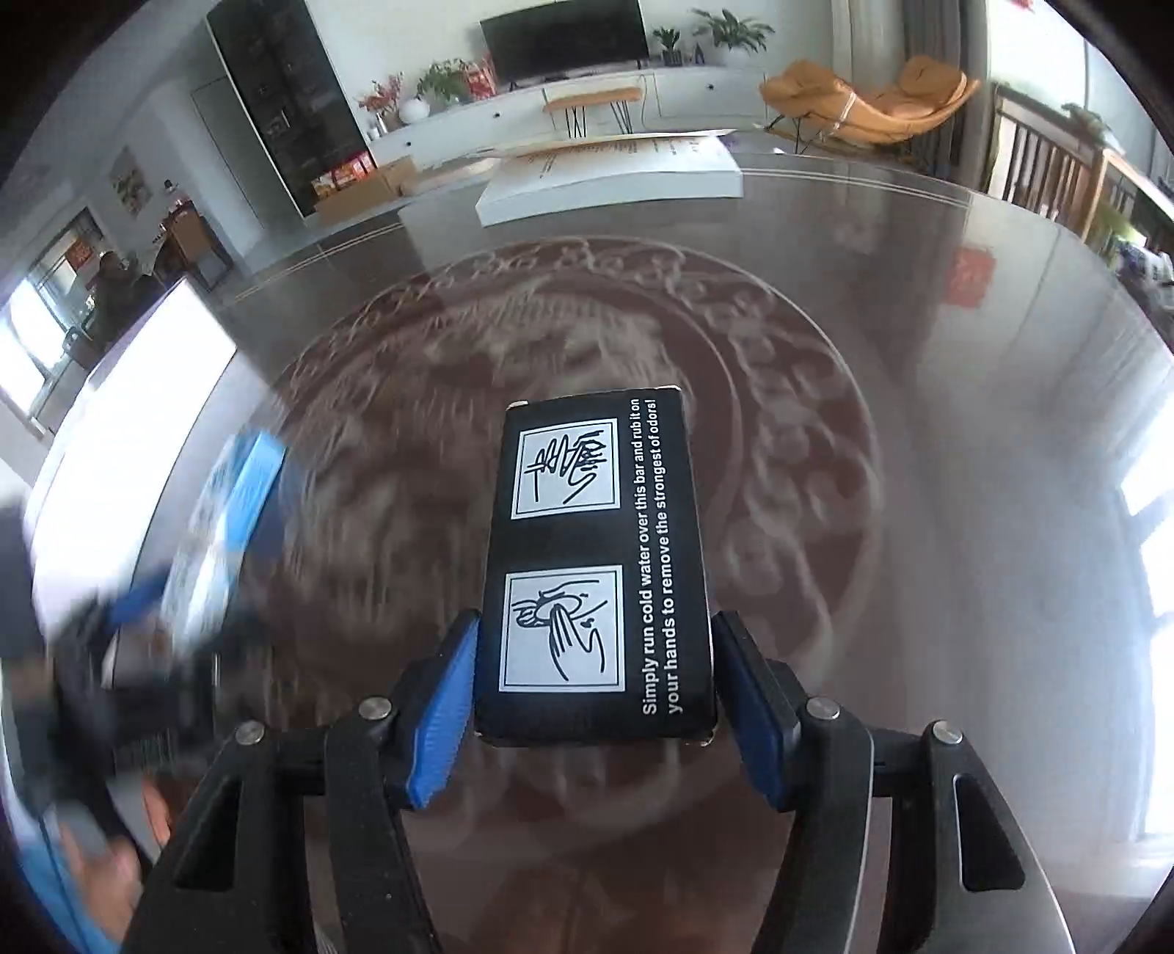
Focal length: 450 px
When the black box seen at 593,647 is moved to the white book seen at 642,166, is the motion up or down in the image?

Up

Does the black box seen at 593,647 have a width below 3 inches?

Yes

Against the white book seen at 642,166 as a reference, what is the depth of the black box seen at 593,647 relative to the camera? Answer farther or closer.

Closer

